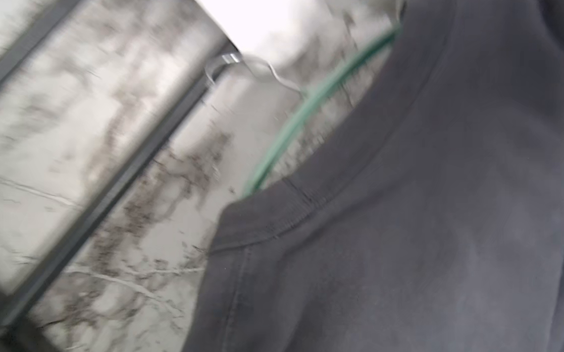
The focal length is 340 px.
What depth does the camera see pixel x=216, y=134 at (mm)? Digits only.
295
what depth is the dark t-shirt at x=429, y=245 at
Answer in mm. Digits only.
159
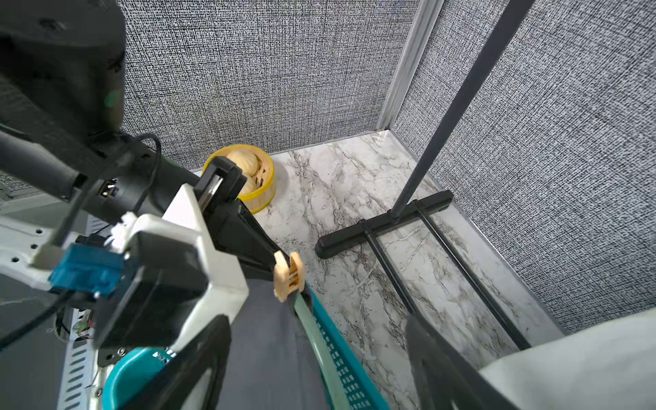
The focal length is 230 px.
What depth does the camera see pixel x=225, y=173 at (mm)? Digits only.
159
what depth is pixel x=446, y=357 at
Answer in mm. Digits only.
69
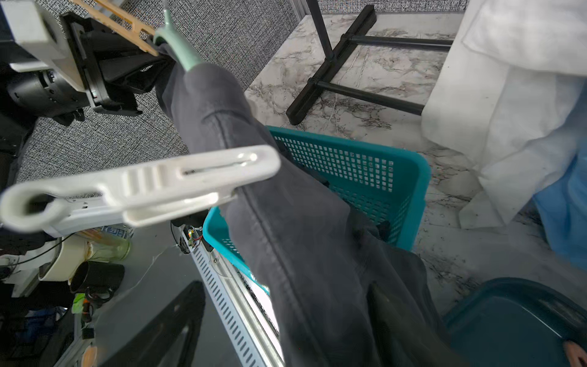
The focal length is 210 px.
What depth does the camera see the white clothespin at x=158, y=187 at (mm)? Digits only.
66
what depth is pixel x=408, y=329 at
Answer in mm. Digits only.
66
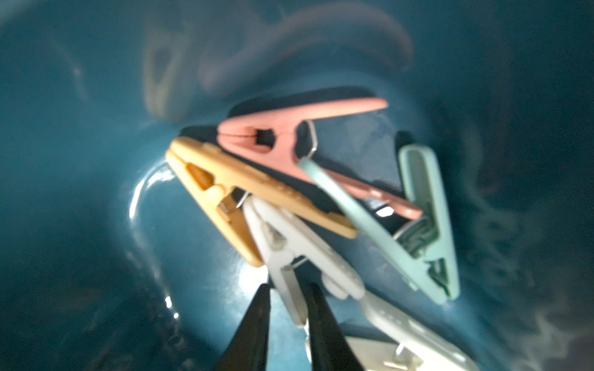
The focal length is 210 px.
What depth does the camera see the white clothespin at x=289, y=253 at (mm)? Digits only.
78
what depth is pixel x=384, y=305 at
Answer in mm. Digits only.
88
